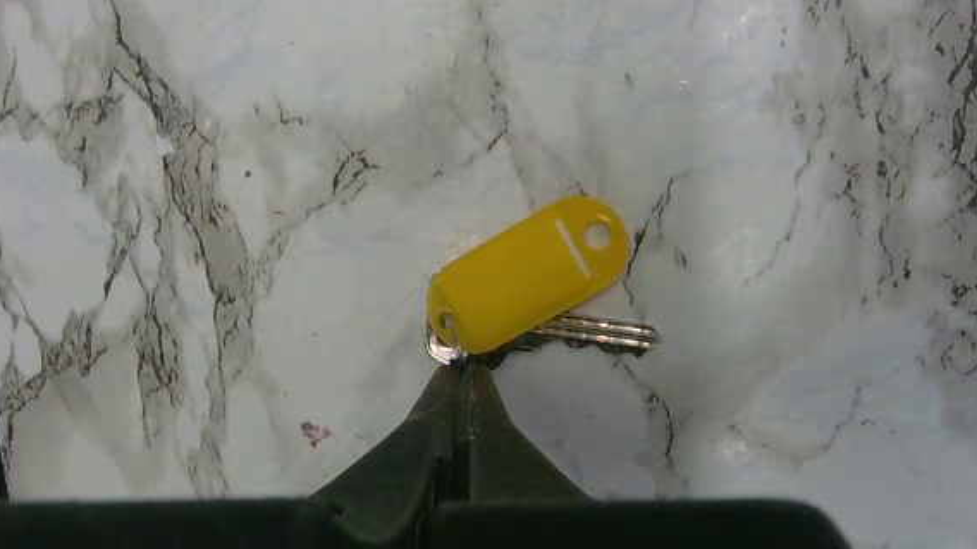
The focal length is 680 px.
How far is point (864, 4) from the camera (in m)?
0.129
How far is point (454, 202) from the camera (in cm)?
15.6
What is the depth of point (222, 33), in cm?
16.0
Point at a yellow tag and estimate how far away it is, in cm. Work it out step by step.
Location: (530, 279)
Endpoints: (432, 325), (622, 223)
Span in the image = sqrt((622 - 432)^2 + (325 - 223)^2) = 216 px
Real span ≈ 4.9 cm
Distance = focal length * real span / span in the image = 680 * 4.9 / 216 = 15.4 cm
